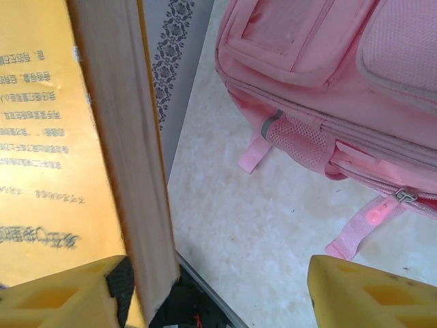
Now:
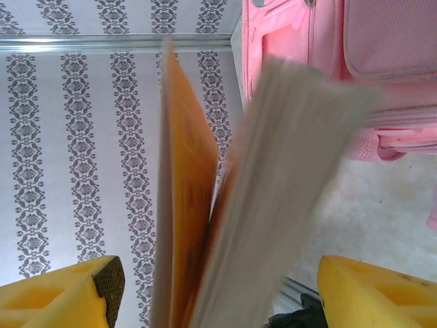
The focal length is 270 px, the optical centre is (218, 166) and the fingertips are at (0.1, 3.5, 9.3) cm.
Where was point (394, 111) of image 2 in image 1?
[372, 131]
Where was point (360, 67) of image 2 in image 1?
[371, 65]
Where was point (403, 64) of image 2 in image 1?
[423, 84]
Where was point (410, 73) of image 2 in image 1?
[426, 97]
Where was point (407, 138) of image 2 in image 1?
[360, 164]
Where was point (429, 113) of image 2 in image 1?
[404, 150]
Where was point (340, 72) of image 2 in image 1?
[341, 61]
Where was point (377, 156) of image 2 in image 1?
[322, 169]
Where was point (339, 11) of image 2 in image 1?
out of view
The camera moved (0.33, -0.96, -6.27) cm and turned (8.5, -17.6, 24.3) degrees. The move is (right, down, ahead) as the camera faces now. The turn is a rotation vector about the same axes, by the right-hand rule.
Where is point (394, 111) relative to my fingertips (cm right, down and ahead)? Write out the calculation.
Match in image 1: (372, 131)
Lens distortion: small
Without the rotation = (372, 131) rotated by (-8.5, 17.6, -24.3) degrees = (471, 73)
Disparity in x = 471 - 394 = 77 px
Pixels from centre = 471 - 218 = 253 px
Depth = (focal length × move right - pixels from centre × move ahead) / disparity = (270 × 0.33 - 253 × (-6.27)) / 77 = (89.1 - (-1586.31)) / 77 = 1675.41 / 77 = 21.8 cm
Right of the camera ≈ 14.4 cm
Down from the camera ≈ -4.6 cm
Offset = (right, down, depth) - fingertips = (14.4, -4.6, 21.8) - (0.1, 3.5, 9.3) = (14.3, -8.1, 12.5) cm
Between the fingers? no
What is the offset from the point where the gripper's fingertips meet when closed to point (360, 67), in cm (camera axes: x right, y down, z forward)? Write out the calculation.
Match in image 1: (371, 65)
Lens distortion: small
Without the rotation = (371, 65) rotated by (-8.5, 17.6, -24.3) degrees = (426, 11)
Disparity in x = 426 - 360 = 66 px
Pixels from centre = 426 - 218 = 208 px
Depth = (focal length × move right - pixels from centre × move ahead) / disparity = (270 × 0.33 - 208 × (-6.27)) / 66 = (89.1 - (-1304.16)) / 66 = 1393.26 / 66 = 21.1 cm
Right of the camera ≈ 11.3 cm
Down from the camera ≈ -7.9 cm
Offset = (right, down, depth) - fingertips = (11.3, -7.9, 21.1) - (0.1, 3.5, 9.3) = (11.2, -11.4, 11.8) cm
Between the fingers? no
